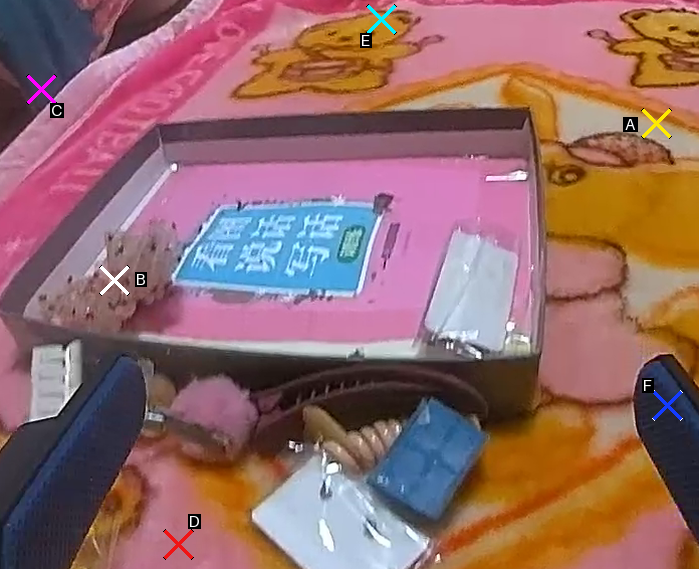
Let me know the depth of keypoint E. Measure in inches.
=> 26.2 inches
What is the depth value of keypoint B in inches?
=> 13.9 inches
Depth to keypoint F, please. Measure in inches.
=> 3.7 inches
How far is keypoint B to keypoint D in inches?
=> 6.7 inches
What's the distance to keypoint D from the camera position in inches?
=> 9.5 inches
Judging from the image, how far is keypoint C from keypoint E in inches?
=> 15.5 inches
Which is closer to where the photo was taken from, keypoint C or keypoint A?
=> Keypoint A
